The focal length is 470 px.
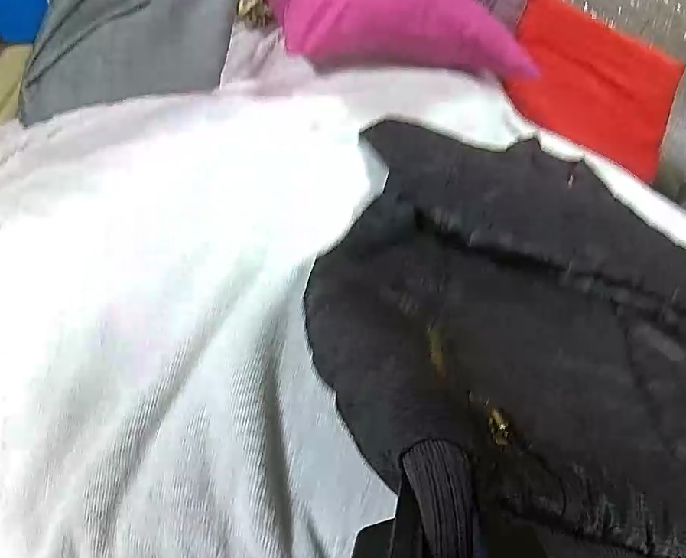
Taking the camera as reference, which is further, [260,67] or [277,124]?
[260,67]

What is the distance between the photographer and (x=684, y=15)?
28.73 inches

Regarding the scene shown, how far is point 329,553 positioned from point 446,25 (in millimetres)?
580

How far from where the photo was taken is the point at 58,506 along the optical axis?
6.94 inches

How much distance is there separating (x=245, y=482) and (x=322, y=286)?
0.114 meters

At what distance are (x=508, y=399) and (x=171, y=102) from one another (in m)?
0.460

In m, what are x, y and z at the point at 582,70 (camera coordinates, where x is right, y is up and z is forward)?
(0.458, 0.452, 0.810)

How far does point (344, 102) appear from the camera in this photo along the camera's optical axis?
0.584 m

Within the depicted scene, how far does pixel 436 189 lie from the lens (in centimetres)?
35.9

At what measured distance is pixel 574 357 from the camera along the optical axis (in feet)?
0.943

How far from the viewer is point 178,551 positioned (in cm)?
17.6

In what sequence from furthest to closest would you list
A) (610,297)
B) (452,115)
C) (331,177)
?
(452,115) → (331,177) → (610,297)

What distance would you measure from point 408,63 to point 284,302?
0.458 metres

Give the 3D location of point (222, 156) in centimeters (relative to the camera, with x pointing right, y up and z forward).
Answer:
(-11.1, 11.1, 40.5)

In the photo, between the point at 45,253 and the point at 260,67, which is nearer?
the point at 45,253

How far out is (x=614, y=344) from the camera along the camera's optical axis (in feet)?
1.019

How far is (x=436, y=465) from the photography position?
0.106m
